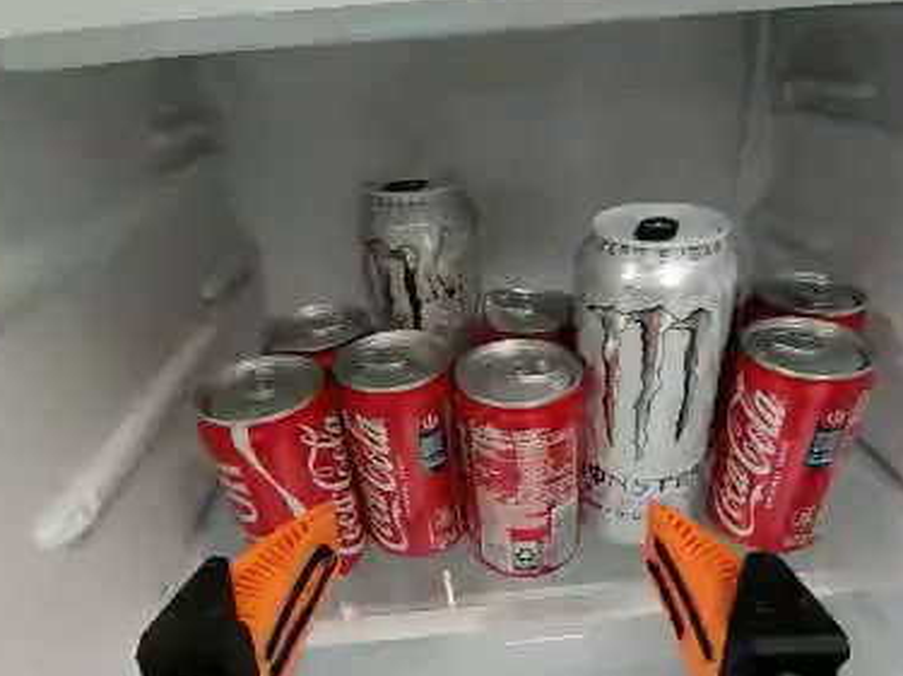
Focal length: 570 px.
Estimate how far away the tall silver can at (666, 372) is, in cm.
23.7
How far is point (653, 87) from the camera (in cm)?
41.7
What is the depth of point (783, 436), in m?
0.24
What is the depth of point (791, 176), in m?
0.40
